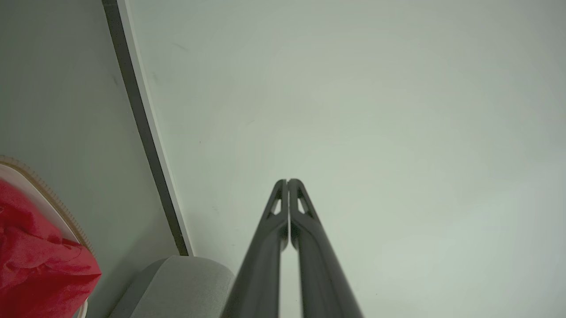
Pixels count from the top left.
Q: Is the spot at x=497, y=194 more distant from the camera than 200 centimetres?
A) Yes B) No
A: B
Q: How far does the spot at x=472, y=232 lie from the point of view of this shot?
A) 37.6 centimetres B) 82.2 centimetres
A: B
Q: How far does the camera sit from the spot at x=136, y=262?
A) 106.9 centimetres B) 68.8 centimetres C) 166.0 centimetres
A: B
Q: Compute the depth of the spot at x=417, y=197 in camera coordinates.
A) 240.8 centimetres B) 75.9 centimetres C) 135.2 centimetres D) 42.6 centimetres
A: B
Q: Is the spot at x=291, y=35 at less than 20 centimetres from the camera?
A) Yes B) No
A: B
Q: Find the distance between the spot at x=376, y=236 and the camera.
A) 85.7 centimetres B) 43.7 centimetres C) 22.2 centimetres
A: A
